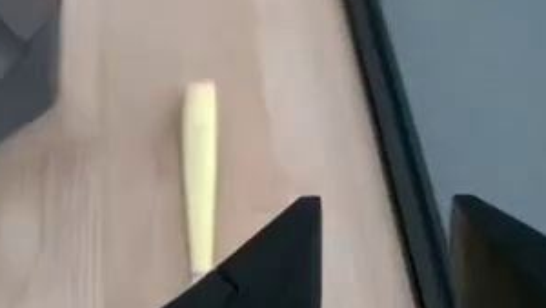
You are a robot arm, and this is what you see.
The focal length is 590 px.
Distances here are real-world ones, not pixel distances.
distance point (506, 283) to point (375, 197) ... 27.3 cm
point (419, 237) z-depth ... 32.9 cm
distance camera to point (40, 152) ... 32.7 cm
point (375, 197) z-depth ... 34.9 cm
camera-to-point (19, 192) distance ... 31.6 cm
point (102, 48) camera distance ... 36.2 cm
